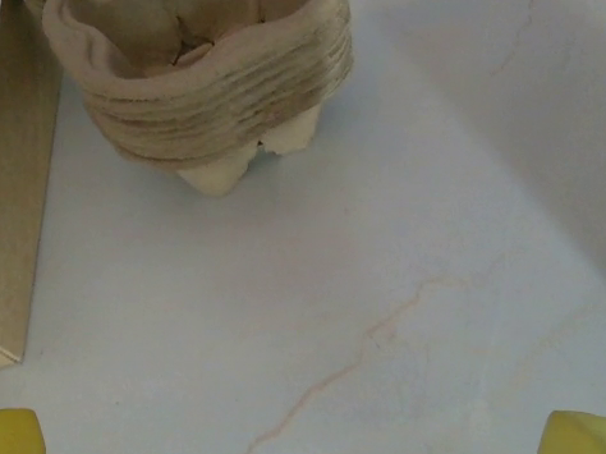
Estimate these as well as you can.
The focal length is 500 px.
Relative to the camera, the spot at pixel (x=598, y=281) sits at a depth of 17.9 cm.
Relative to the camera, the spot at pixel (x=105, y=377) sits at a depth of 18.2 cm.
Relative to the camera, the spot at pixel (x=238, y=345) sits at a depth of 18.3 cm.
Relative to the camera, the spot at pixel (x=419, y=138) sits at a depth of 23.2 cm.
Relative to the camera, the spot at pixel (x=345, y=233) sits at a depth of 20.6 cm.
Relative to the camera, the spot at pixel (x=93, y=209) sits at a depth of 23.4 cm.
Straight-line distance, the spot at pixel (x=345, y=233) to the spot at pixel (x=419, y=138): 6.1 cm.
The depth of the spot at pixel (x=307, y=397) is 16.8 cm.
